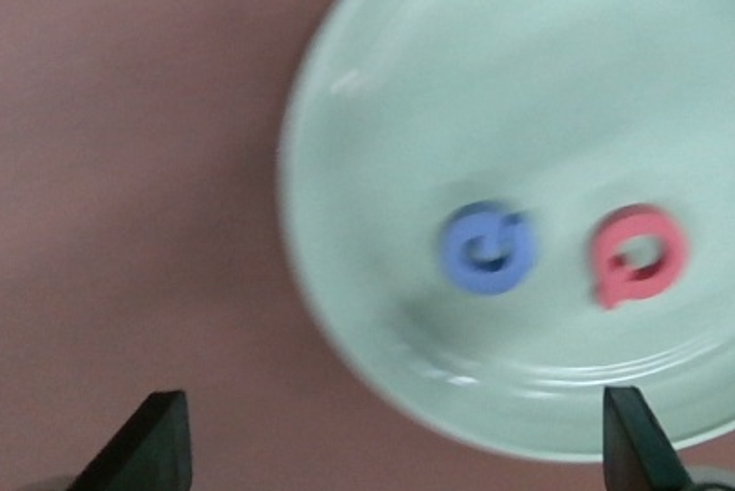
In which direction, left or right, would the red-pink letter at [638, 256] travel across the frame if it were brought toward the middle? Left
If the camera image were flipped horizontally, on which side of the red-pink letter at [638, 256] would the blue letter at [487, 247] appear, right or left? Right
